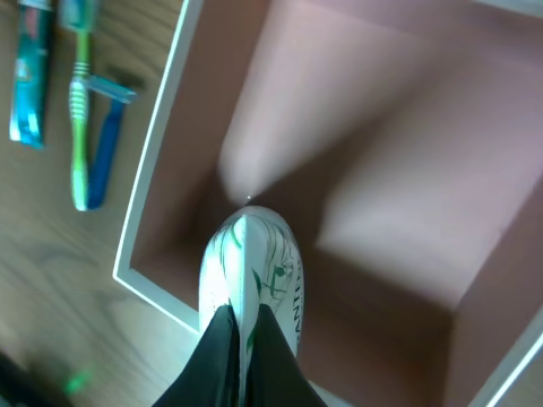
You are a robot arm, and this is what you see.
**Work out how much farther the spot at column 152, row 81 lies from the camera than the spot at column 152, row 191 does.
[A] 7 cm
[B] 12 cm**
[A] 7 cm

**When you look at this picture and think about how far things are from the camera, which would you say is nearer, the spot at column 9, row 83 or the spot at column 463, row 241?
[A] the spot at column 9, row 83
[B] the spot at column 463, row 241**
[B] the spot at column 463, row 241

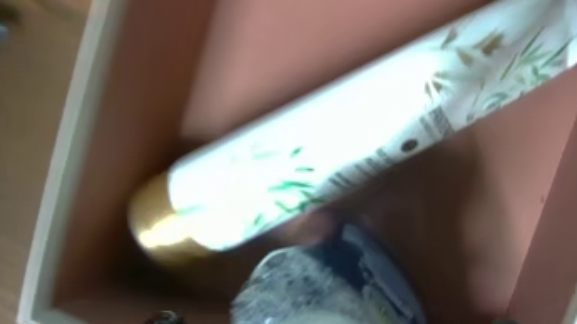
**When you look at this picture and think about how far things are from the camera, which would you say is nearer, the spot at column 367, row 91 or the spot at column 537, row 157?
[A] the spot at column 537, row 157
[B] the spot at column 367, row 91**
[B] the spot at column 367, row 91

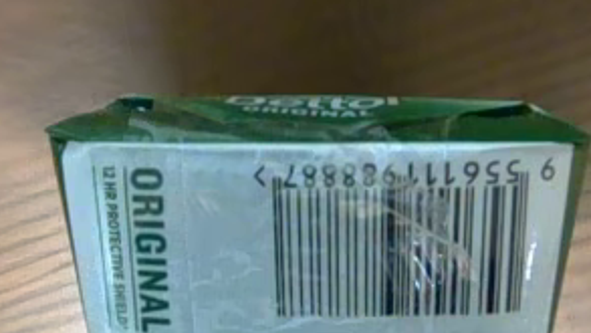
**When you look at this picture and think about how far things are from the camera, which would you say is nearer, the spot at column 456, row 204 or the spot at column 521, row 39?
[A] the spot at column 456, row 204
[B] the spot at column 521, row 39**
[A] the spot at column 456, row 204

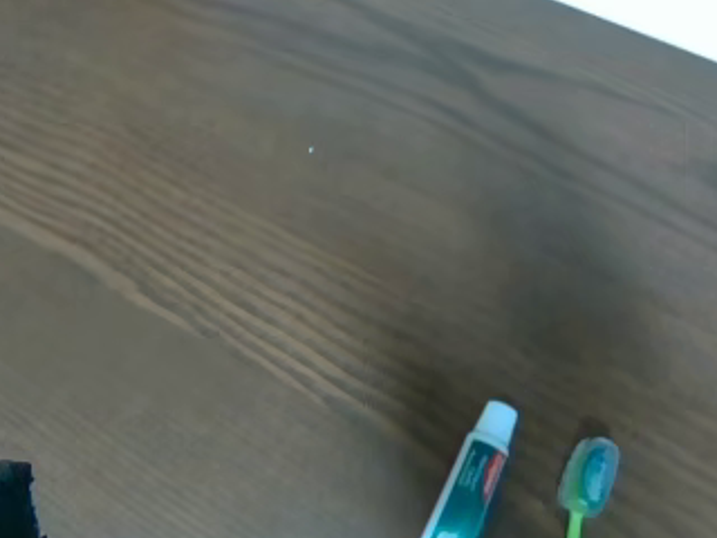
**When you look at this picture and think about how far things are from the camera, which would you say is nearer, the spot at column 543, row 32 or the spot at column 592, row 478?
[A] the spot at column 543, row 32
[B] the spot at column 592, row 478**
[B] the spot at column 592, row 478

